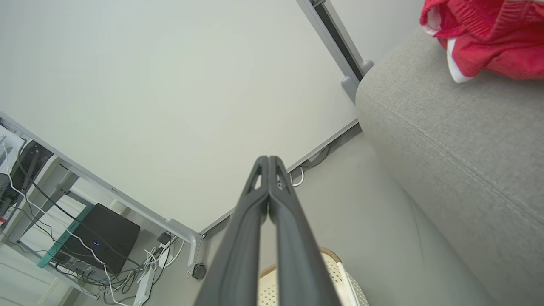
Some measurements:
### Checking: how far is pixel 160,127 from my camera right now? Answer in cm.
~73.6 cm.

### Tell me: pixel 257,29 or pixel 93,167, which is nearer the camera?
Pixel 257,29.

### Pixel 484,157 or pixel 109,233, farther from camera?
Pixel 109,233.

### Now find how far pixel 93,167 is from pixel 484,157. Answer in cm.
~108.4 cm.

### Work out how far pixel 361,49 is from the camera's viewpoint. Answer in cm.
~66.3 cm.

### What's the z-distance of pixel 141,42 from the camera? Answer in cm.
~60.0 cm.

